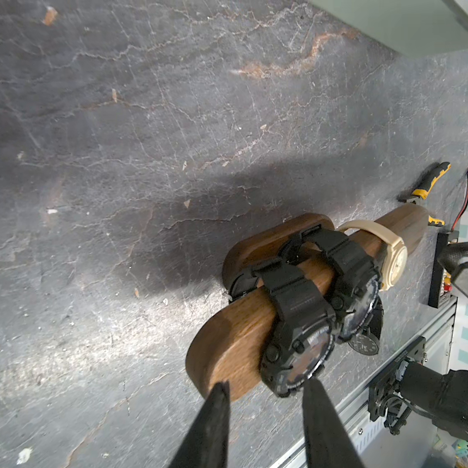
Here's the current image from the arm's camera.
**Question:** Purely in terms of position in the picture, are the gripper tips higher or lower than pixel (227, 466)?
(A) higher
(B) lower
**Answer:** (A)

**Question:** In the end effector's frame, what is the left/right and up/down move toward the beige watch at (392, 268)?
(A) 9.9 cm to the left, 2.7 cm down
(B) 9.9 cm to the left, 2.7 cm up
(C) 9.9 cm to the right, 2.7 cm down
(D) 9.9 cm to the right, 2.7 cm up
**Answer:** (C)

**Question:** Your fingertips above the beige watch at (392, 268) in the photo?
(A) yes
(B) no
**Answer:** (B)

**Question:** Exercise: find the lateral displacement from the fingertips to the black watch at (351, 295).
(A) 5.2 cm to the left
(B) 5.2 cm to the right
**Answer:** (B)

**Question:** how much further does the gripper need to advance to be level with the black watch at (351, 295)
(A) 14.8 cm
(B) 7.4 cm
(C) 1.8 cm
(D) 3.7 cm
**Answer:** (B)

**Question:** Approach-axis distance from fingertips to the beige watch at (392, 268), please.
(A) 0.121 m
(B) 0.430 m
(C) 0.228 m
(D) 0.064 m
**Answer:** (A)

